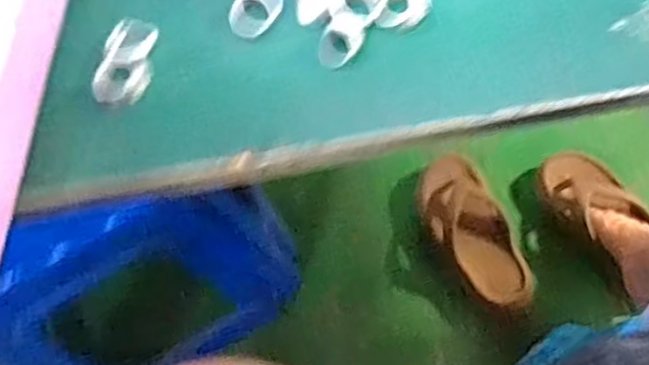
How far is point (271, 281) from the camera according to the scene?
3.237ft

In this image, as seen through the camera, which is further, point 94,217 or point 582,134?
point 582,134

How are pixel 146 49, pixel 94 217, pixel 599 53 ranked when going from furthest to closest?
pixel 94 217
pixel 146 49
pixel 599 53

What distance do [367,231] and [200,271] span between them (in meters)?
0.268

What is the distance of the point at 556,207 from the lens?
3.244ft

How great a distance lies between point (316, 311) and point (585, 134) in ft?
1.676

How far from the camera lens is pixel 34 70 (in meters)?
0.394

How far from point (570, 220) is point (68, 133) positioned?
78.7 cm

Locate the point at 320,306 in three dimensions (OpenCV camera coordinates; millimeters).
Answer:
(-2, 186, 1053)

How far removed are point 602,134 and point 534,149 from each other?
11.3 centimetres

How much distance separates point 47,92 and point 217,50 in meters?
0.094

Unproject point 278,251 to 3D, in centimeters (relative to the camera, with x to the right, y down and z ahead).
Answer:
(-6.4, 10.1, 103.1)

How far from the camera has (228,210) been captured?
928mm

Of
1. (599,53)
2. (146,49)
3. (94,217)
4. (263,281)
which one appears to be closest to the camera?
(599,53)

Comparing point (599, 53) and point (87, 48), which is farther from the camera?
point (87, 48)

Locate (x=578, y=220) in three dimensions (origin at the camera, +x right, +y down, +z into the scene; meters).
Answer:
(0.377, 0.058, 0.965)

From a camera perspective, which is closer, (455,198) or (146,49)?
(146,49)

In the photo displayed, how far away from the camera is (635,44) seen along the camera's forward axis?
1.101 feet

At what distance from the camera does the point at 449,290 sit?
3.289 feet

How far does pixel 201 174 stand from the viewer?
356mm

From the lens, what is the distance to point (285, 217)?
42.28 inches

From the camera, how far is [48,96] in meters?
0.390

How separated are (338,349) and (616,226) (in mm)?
441
